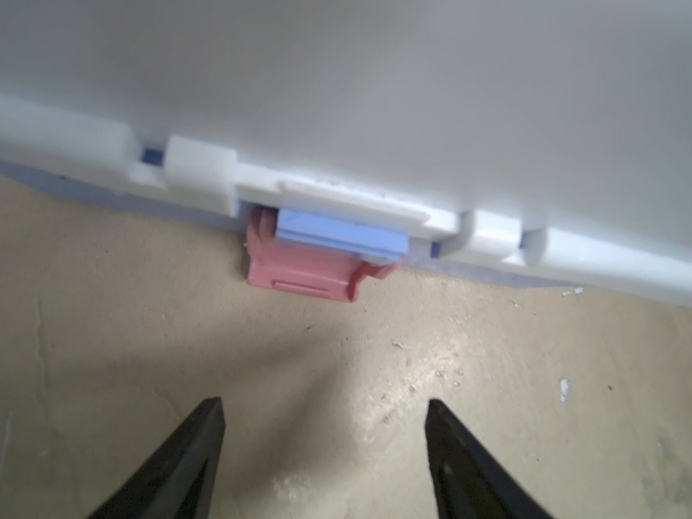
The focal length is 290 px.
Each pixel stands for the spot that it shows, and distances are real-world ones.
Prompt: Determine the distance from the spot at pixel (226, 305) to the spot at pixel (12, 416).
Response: approx. 84 millimetres

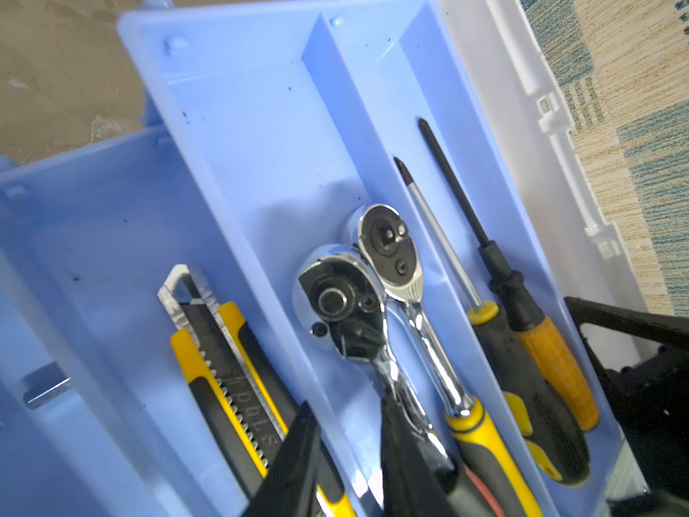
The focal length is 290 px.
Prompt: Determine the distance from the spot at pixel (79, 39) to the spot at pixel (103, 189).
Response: approx. 167 millimetres

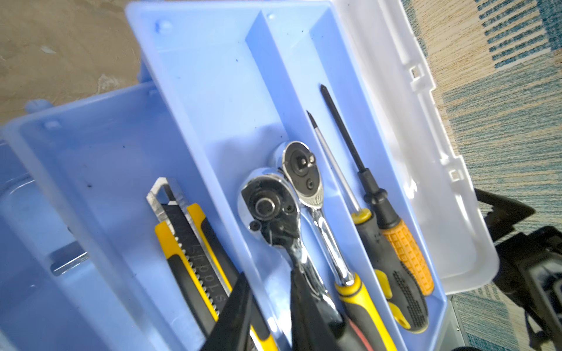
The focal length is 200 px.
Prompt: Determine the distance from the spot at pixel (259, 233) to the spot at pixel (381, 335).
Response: approx. 101 millimetres

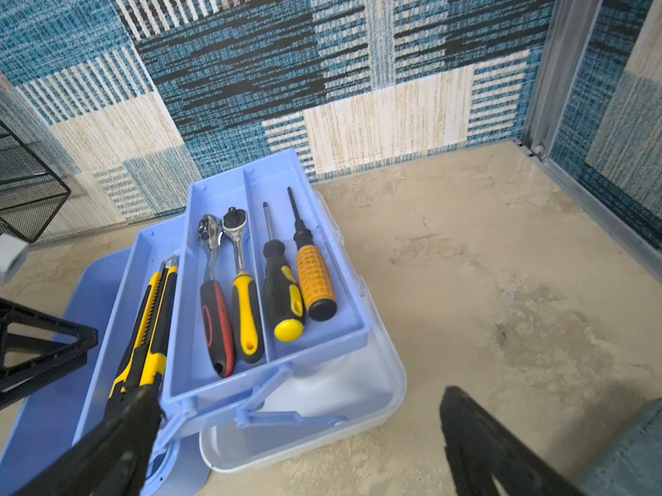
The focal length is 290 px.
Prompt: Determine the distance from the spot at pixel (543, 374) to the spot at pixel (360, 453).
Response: approx. 160 millimetres

